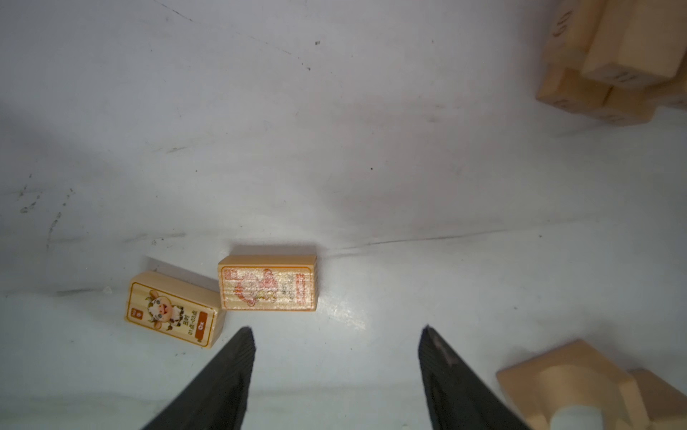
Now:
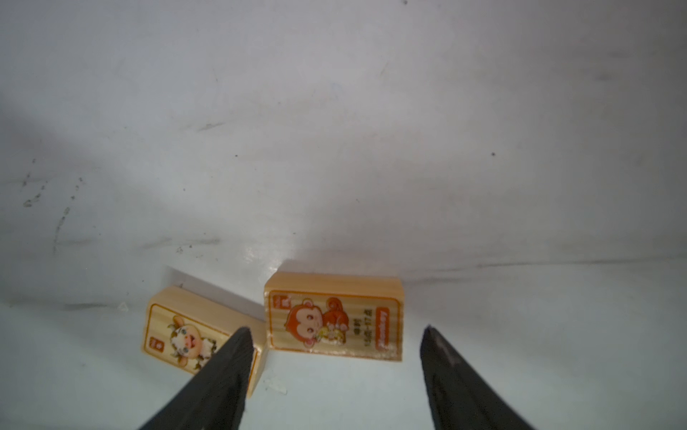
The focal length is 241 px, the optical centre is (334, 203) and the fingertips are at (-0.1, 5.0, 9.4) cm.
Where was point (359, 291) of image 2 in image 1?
[284, 263]
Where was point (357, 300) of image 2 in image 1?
[283, 269]
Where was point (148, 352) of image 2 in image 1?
[130, 320]
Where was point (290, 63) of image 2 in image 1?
[233, 106]
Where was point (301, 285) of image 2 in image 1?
[245, 262]
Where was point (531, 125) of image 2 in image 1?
[393, 150]
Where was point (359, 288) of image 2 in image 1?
[284, 261]
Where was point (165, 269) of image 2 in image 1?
[142, 257]
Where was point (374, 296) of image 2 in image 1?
[294, 266]
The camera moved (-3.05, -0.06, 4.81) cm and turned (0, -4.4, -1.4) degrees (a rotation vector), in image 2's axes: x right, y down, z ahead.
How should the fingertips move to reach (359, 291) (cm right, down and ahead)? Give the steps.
Same point in image 1: (284, 263)
Lens distortion: small
Without the rotation = (284, 263) rotated by (0, 4.4, 1.4) degrees = (302, 261)
Disparity in x = 302 - 359 = -57 px
Pixels from centre = 302 - 334 = -32 px
Depth = (focal length * move right - pixels from centre * move ahead) / disparity = (241 * (-3.05) - (-32) * 4.81) / (-57) = (-735.05 - (-153.92)) / (-57) = -581.13 / (-57) = 10.2 cm
Right of the camera ≈ 1.0 cm
Down from the camera ≈ 3.5 cm
From the fingertips = (right, down, depth) - fingertips = (1.0, 3.5, 10.2) - (-0.1, 5.0, 9.4) = (1.1, -1.5, 0.8) cm
Between the fingers? maybe
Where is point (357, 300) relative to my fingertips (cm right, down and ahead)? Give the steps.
Same point in image 1: (283, 269)
Lens distortion: small
Without the rotation = (283, 269) rotated by (0, 4.4, 1.4) degrees = (300, 267)
Disparity in x = 300 - 357 = -57 px
Pixels from centre = 300 - 334 = -34 px
Depth = (focal length * move right - pixels from centre * move ahead) / disparity = (241 * (-3.05) - (-34) * 4.81) / (-57) = (-735.05 - (-163.54)) / (-57) = -571.51 / (-57) = 10.0 cm
Right of the camera ≈ 0.9 cm
Down from the camera ≈ 3.8 cm
From the fingertips = (right, down, depth) - fingertips = (0.9, 3.8, 10.0) - (-0.1, 5.0, 9.4) = (1.0, -1.2, 0.6) cm
Between the fingers? maybe
